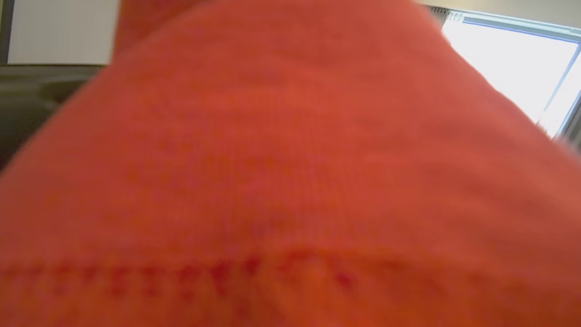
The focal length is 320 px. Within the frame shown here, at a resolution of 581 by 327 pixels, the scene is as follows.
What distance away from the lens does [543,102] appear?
3295 mm

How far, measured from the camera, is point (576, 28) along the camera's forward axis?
9.997ft

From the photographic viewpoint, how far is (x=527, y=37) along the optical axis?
132.71 inches

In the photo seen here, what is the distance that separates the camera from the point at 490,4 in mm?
3342

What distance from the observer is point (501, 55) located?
3.453 m

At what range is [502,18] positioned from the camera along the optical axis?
3.325 meters

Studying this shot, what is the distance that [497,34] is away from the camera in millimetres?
3478

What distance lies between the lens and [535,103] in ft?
10.831
